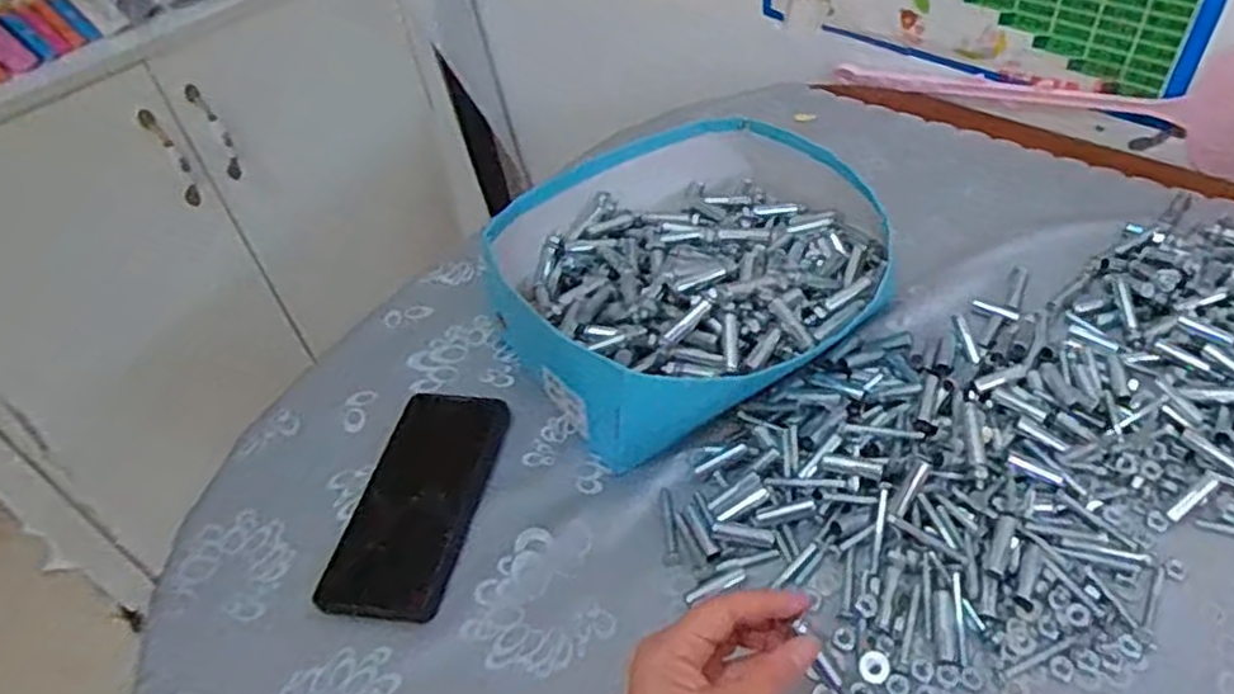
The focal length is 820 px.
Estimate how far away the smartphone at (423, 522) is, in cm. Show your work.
Edges: (463, 395), (367, 619)
Physical size parallel to the image plane ≈ 16.4 cm
Apparent size = sqrt((463 - 367)^2 + (619 - 395)^2) = 244 px
Depth = focal length * physical size / apparent size = 820 * 16.4 / 244 = 55.1 cm
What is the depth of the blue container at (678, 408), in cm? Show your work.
Edges: (518, 361), (845, 163)
Physical size parallel to the image plane ≈ 30.3 cm
Apparent size = sqrt((845 - 518)^2 + (361 - 163)^2) = 382 px
Depth = focal length * physical size / apparent size = 820 * 30.3 / 382 = 65.0 cm
